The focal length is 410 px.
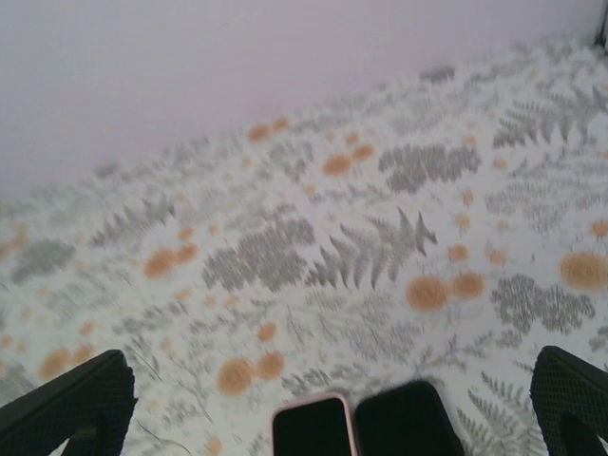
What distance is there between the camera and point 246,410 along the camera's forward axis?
1.298 feet

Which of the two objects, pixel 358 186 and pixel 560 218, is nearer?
pixel 560 218

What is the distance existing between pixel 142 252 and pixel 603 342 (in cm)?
55.5

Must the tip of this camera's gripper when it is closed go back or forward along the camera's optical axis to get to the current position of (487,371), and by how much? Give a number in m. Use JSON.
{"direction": "forward", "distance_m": 0.245}

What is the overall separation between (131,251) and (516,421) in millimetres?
526

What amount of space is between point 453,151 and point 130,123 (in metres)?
0.53

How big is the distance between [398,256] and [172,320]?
0.28 meters

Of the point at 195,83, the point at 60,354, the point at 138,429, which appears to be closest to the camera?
the point at 138,429

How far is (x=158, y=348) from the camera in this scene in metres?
0.48

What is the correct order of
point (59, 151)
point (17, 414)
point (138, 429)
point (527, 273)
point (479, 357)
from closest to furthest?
point (17, 414), point (479, 357), point (527, 273), point (138, 429), point (59, 151)

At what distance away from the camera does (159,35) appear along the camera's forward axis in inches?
23.10

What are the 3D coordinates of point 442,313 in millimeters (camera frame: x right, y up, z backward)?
(134, -83, -386)

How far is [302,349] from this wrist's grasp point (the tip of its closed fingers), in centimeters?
33.3

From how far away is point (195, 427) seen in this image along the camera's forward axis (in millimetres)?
405

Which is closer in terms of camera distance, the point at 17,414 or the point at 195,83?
the point at 17,414

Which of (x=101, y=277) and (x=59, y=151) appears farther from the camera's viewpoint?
(x=59, y=151)

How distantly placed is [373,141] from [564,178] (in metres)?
0.25

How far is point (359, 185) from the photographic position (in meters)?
0.53

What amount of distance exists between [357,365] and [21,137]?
2.285ft

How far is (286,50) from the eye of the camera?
60.6 cm

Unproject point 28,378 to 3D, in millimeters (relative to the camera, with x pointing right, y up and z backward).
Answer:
(-341, -187, -522)

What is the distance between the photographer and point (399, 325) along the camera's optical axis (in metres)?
0.39

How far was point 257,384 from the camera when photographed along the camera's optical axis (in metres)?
0.41

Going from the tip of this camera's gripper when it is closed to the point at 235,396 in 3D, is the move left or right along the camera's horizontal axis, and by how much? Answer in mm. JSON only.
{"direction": "left", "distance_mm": 76}

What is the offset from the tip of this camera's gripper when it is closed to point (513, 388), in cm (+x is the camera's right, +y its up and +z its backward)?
(16.6, -9.8, -23.0)

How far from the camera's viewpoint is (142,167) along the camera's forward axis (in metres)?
0.74

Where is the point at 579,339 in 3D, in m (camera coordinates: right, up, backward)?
(0.233, -0.095, -0.329)
